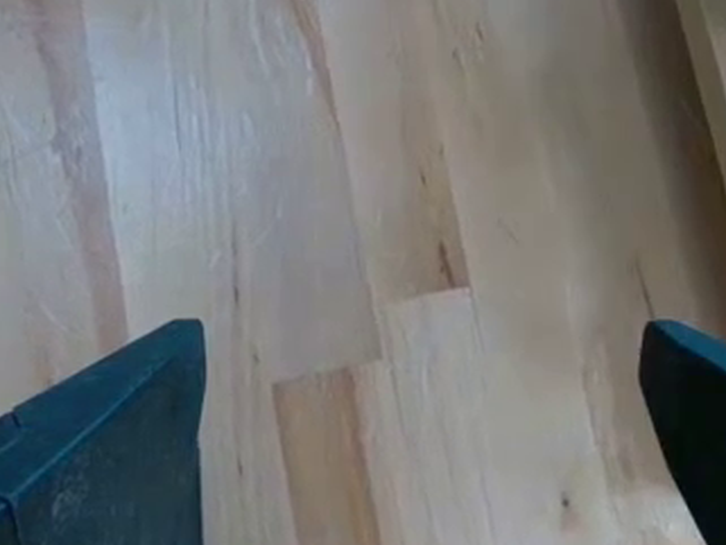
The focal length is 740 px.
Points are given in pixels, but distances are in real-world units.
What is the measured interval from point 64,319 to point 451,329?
5.49 inches

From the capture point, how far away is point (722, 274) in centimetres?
34.7

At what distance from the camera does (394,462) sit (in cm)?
26.9

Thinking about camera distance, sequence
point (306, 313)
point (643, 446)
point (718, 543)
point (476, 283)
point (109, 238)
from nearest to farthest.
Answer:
point (718, 543) < point (109, 238) < point (306, 313) < point (476, 283) < point (643, 446)

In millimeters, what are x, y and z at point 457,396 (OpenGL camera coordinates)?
(36, -47, -283)

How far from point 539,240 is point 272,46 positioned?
0.442 feet

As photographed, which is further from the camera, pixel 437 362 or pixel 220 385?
pixel 437 362

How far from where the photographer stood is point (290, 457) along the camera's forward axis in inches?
10.01

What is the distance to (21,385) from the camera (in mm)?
224

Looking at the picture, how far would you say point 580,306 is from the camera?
31.1 cm

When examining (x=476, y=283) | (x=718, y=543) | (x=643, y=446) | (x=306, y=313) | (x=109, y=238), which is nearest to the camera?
(x=718, y=543)

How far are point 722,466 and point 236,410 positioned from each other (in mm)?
184

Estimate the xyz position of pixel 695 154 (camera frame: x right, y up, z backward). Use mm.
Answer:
(160, 57, -350)

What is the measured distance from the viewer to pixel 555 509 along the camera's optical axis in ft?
0.965

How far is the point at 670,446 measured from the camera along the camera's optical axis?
0.099 metres

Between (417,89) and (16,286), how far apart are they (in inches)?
6.50

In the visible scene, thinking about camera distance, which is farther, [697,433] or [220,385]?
[220,385]

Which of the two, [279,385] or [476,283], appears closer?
[279,385]

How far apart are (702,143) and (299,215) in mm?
210

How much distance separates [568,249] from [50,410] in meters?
0.267

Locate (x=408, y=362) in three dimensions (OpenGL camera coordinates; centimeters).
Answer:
(1.7, -3.3, -27.6)

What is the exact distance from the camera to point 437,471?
0.905ft

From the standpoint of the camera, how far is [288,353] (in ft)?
0.848
